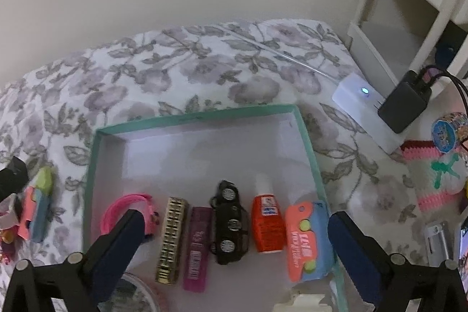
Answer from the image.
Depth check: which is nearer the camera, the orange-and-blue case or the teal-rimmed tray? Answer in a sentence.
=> The orange-and-blue case is nearer.
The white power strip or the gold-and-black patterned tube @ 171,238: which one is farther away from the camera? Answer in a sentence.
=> The white power strip lies farther out.
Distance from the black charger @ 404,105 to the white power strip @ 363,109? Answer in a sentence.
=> It comes to 6.1 centimeters.
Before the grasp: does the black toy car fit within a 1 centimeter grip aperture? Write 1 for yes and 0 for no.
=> 0
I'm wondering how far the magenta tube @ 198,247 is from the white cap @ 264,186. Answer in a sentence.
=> It's about 8.9 centimeters.
